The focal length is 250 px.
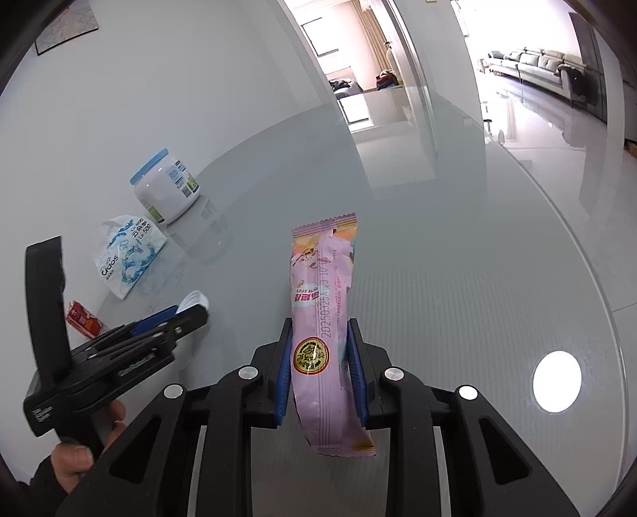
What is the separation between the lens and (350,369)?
0.10 metres

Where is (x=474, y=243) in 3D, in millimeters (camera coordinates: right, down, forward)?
(115, -21, 154)

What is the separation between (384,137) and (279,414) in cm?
39.0

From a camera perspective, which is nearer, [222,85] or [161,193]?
[161,193]

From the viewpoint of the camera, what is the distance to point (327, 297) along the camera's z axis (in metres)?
0.11

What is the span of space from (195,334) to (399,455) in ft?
0.72

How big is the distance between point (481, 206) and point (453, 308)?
0.344 ft

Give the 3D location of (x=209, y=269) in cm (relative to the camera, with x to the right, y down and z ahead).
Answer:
(-13.6, -0.2, 28.1)

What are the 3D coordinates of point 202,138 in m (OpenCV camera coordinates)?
(-0.518, -0.588, 0.874)

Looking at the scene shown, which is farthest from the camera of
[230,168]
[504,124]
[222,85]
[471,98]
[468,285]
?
[504,124]

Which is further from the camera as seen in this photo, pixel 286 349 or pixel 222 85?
pixel 222 85

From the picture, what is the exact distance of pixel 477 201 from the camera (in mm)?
178

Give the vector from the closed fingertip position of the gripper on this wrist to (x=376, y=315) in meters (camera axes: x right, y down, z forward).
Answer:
(0.035, -0.008, 0.024)

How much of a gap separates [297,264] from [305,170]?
0.901 feet

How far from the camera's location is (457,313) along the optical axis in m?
0.13

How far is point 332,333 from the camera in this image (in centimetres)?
10.1

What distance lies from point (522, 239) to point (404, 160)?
178 mm

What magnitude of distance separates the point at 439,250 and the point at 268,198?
25.8cm

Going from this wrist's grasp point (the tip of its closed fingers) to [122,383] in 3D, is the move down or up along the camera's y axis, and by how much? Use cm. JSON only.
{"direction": "down", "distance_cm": 2.6}

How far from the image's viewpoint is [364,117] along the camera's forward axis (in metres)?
0.46

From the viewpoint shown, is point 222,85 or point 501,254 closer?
point 501,254

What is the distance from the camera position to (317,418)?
8.1 cm

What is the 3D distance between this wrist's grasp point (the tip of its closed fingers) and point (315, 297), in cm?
2.9

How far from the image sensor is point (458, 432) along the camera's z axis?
5.2cm

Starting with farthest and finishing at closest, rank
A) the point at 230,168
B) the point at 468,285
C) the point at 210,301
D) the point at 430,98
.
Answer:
the point at 230,168 → the point at 430,98 → the point at 210,301 → the point at 468,285

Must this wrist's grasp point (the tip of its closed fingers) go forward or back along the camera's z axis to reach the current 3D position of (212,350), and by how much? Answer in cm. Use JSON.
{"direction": "forward", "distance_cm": 6.1}

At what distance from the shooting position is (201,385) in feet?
0.56
